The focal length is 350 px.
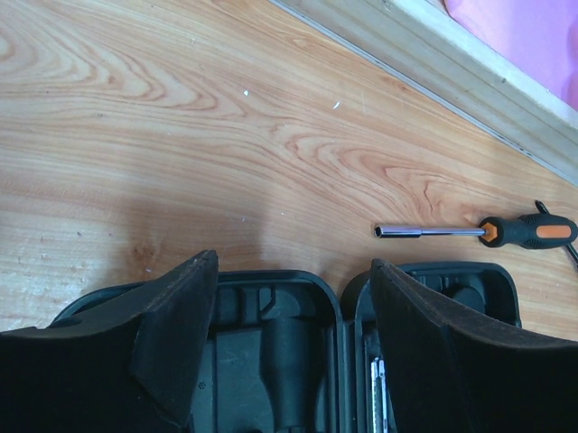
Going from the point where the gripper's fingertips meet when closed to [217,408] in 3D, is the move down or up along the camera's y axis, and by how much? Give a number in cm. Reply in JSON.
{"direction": "down", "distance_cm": 7.7}

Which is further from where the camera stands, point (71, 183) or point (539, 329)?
point (539, 329)

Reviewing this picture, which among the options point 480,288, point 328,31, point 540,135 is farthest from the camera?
point 540,135

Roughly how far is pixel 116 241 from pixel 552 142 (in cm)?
33.4

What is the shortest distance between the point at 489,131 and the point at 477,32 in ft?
0.272

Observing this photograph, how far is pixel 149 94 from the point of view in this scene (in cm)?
19.4

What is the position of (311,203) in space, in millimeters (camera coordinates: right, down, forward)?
(11, -11, 230)

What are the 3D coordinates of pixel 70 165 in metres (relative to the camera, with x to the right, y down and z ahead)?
(-0.113, -0.027, 0.177)

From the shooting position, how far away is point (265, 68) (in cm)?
22.3

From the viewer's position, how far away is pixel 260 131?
0.219 m

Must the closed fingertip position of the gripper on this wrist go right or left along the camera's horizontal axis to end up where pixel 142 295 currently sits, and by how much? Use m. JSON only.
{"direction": "left", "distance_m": 0.041}

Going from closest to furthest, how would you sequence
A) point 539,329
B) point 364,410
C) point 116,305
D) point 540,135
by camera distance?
point 116,305
point 364,410
point 540,135
point 539,329

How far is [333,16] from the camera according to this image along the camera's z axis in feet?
0.739

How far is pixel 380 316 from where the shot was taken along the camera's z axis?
0.426 feet

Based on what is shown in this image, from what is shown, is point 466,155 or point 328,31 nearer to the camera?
point 328,31

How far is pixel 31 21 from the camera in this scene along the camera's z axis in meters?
0.174

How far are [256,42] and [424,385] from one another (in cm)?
21.2

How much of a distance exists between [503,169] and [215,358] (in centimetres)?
28.4

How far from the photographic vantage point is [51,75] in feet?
0.577

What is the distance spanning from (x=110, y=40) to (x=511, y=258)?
337mm

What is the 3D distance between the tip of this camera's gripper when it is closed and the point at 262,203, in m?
0.075

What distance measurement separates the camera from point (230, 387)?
0.183 m

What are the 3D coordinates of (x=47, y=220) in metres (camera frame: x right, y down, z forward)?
(-0.121, 0.000, 0.171)

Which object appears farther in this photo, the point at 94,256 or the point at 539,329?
the point at 539,329

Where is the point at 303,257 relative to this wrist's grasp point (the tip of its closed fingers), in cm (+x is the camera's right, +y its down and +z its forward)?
(0.7, 0.6, 7.5)

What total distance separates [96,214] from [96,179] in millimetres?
18

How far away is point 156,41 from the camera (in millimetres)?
197
